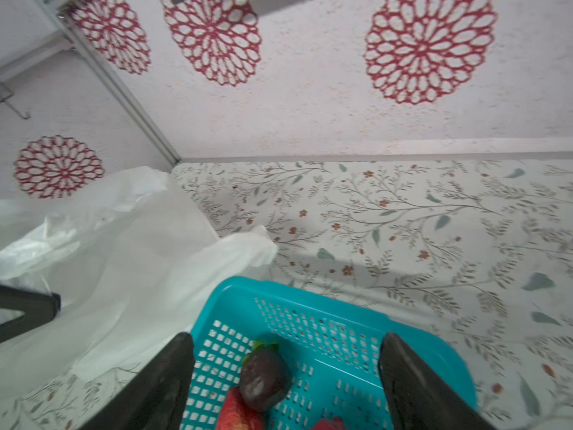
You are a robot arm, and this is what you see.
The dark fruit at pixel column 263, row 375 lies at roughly 27 cm from the camera.
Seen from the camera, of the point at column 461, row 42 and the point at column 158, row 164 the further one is the point at column 158, row 164.
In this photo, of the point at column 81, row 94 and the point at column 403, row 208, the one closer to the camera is the point at column 403, row 208.
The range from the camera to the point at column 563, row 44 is 30 cm.
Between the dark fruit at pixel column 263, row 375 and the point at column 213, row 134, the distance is 59 cm.
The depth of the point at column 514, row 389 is 24 cm.
